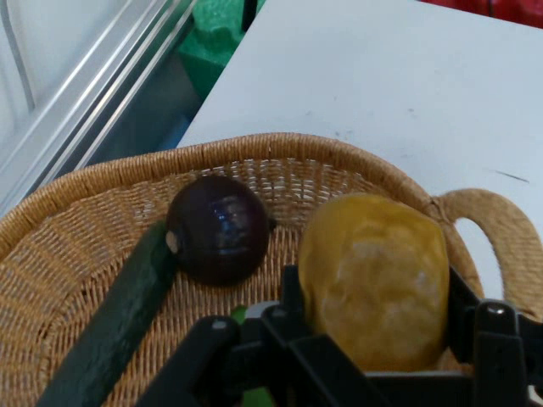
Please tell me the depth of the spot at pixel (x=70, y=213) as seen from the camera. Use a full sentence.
The depth of the spot at pixel (x=70, y=213) is 37.9 cm.
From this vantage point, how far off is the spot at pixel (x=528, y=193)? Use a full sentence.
The spot at pixel (x=528, y=193) is at a depth of 40.4 cm.
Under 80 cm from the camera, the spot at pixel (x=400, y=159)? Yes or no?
Yes
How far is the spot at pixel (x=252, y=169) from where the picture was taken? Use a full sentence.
From the viewpoint of this photo, the spot at pixel (x=252, y=169) is 38.7 cm away.
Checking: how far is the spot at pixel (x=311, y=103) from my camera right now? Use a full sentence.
The spot at pixel (x=311, y=103) appears at a camera distance of 47.7 cm.
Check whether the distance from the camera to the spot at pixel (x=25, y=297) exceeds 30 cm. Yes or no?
Yes
